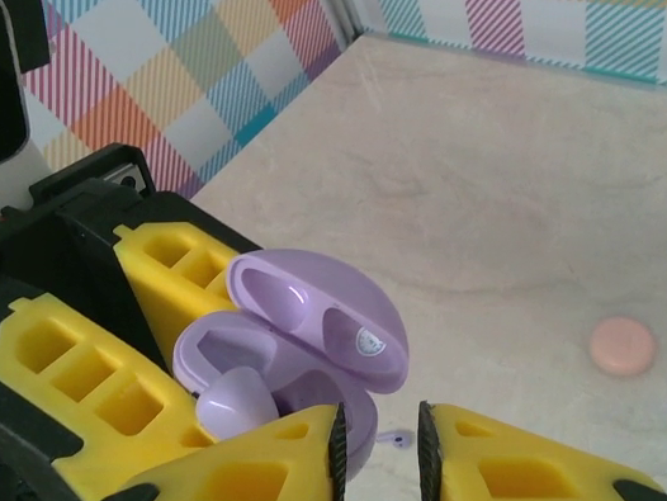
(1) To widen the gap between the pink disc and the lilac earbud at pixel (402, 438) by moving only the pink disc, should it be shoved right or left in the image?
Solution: Right
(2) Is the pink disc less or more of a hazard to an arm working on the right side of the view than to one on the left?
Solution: More
